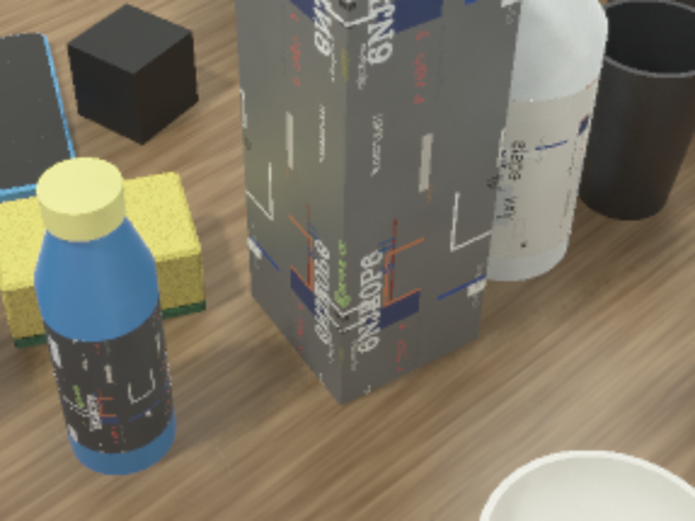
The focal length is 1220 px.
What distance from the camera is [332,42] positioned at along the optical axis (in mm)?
406

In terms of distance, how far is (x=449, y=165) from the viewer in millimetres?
469

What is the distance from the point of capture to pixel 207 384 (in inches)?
21.22

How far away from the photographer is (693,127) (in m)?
0.581

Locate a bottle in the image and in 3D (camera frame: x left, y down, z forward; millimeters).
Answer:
(102, 321), at (89, 22, 438)

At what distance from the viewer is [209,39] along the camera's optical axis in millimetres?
728

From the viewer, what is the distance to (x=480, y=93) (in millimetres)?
453

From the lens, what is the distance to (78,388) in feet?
1.531
